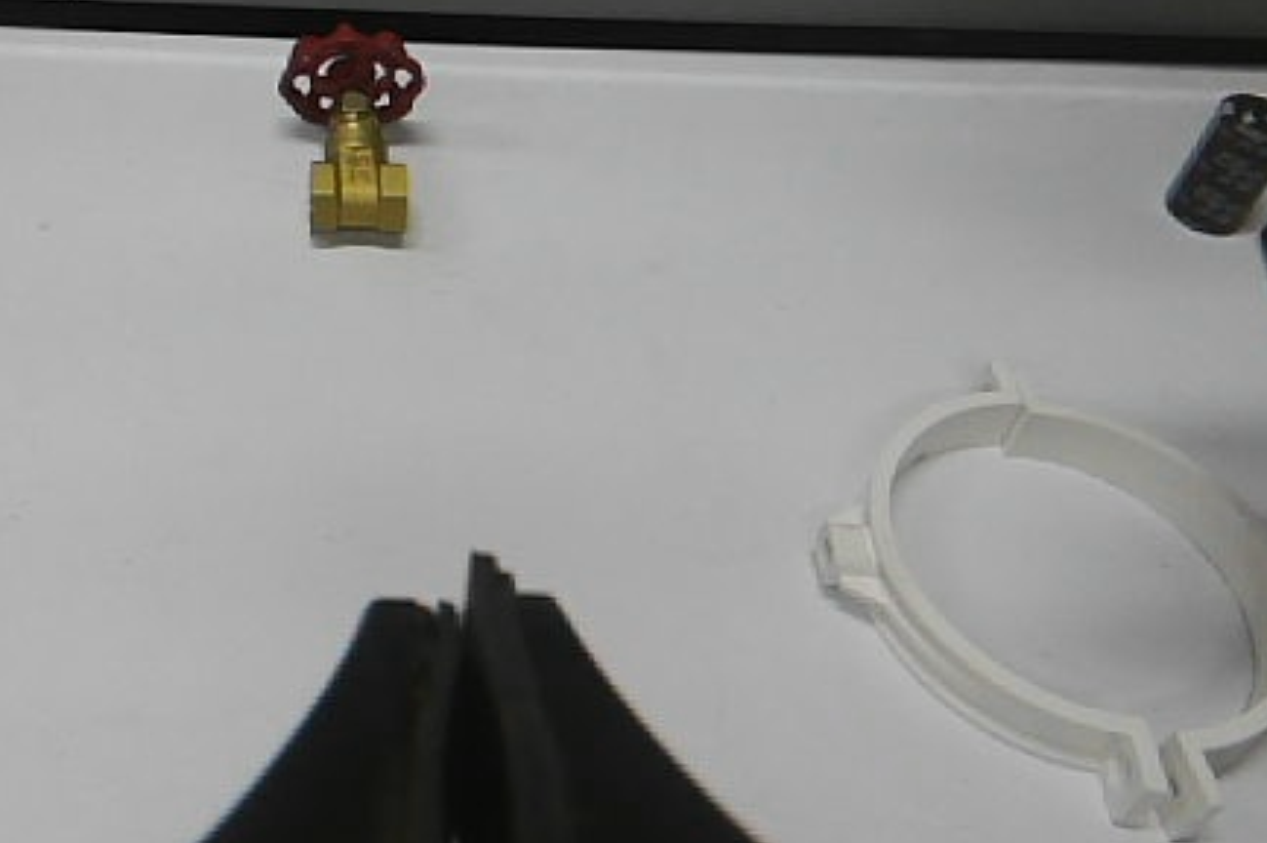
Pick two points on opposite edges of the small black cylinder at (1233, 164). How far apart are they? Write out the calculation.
Actual size ≈ 2.7 cm
Edge pixels: (1199, 144), (1264, 183)
Size in pixels = √((1264 − 1199)² + (183 − 144)²) = 76 px
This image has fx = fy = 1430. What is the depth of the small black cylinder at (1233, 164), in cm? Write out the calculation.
Distance = focal length × actual size ÷ size in pixels = 1430 × 2.7 ÷ 76 = 50.8 cm
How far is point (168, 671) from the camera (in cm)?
37.8
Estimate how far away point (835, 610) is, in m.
0.412
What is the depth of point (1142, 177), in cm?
56.2
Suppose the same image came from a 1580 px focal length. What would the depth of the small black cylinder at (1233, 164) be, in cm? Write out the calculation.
Distance = focal length × actual size ÷ size in pixels = 1580 × 2.7 ÷ 76 = 56.1 cm
